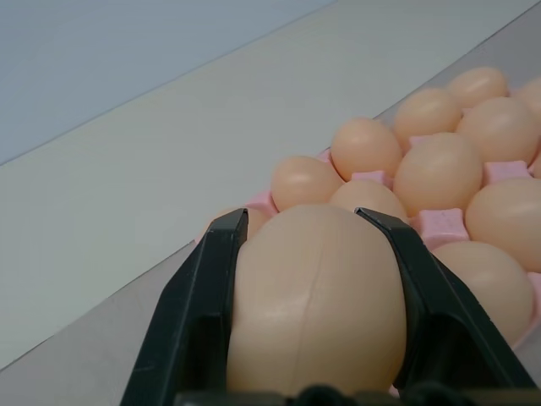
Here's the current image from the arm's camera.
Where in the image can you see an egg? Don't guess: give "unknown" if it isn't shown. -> (318, 300)
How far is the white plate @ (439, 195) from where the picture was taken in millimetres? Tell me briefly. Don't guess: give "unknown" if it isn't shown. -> unknown
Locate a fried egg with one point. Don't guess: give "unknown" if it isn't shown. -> unknown
